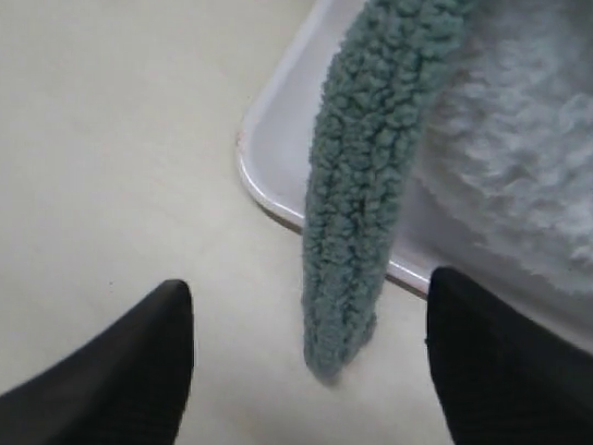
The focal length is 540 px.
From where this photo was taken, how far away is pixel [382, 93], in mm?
The camera is 128 millimeters from pixel [382, 93].
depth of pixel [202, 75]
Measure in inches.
It's 9.7 inches away.
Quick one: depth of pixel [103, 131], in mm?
Its depth is about 243 millimeters.
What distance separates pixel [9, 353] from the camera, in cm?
Approximately 21.7 centimeters.
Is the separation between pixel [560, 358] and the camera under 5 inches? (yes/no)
Yes.
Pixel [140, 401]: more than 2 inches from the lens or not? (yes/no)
Yes.
